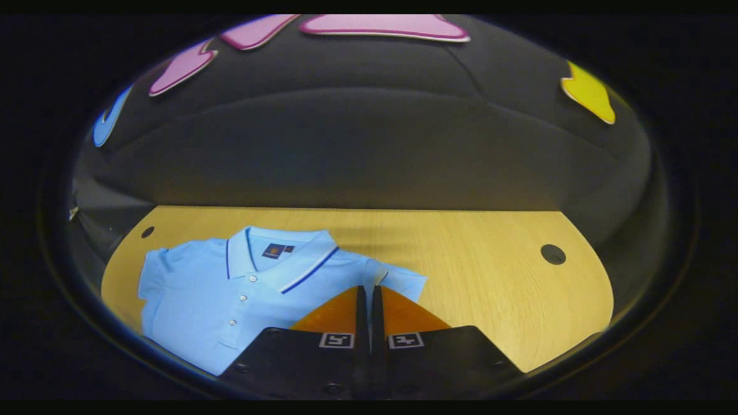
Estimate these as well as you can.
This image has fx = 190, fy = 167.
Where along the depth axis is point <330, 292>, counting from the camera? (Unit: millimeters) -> 207 millimeters from the camera.
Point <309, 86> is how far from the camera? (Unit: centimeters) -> Around 16.0 centimeters.
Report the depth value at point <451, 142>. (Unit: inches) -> It's about 8.8 inches away.
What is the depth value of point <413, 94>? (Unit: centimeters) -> It's about 17.2 centimeters away.
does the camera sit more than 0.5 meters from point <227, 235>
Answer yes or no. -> no
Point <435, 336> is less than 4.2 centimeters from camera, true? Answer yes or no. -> no
